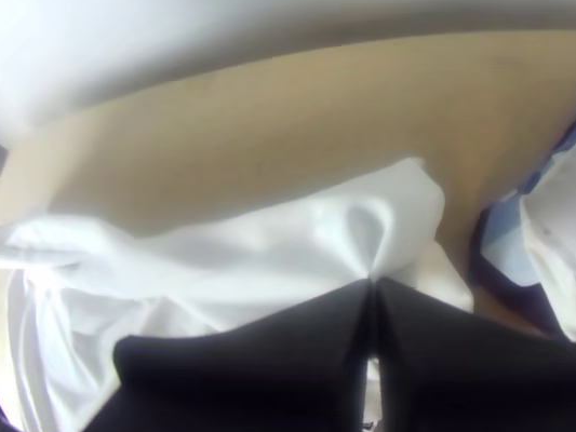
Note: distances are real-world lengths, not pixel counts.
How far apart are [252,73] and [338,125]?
0.124 meters

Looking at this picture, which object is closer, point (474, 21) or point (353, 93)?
point (353, 93)

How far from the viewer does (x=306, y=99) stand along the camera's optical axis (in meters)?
0.307

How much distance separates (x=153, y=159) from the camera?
365 millimetres

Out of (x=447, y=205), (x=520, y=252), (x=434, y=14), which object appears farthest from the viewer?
(x=434, y=14)

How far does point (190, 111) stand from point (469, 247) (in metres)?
0.296

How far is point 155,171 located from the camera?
358 mm

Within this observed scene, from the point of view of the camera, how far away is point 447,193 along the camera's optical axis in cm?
22.6

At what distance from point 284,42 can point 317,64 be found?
0.256 m

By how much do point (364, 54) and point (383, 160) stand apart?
112mm

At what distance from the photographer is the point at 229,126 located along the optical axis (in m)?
0.334

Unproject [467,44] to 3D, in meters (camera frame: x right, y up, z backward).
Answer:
(0.145, 0.145, -0.261)

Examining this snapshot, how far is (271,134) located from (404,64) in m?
0.126

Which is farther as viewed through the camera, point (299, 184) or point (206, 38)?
point (206, 38)

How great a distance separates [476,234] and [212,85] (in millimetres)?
297

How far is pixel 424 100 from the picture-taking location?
0.849 feet

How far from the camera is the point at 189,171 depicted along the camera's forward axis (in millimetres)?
335

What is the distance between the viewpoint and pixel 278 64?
0.340m

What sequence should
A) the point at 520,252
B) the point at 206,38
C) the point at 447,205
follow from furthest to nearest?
the point at 206,38 > the point at 447,205 > the point at 520,252

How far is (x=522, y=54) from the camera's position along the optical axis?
23.5cm

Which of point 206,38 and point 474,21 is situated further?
point 206,38

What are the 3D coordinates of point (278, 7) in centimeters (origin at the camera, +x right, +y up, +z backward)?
(-2.8, 29.5, -47.2)

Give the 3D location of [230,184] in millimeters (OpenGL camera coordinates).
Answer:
(-48, 26, -307)
